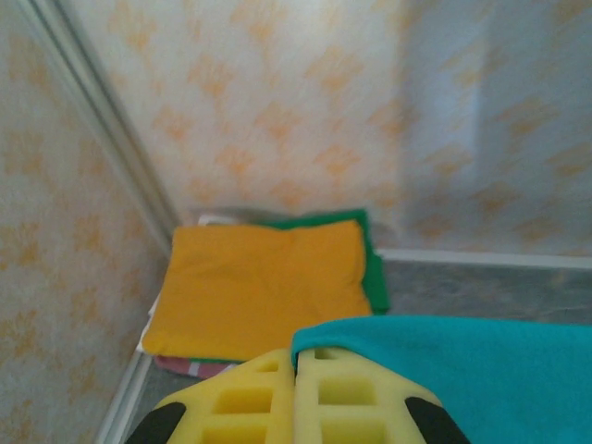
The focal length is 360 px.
Operator: Estimate how far from the lens point (316, 402) is.
Robot: approximately 0.063 meters
Operator: Say the depth of point (225, 204).
Robot: approximately 0.591 meters
Operator: is point (128, 276) behind point (431, 363) depth-wise
Robot: yep
Operator: Would point (212, 199) be farther from the viewpoint than point (35, 62)?
Robot: yep
Operator: What's the camera depth reading for point (184, 268)?
Robot: approximately 0.526 meters
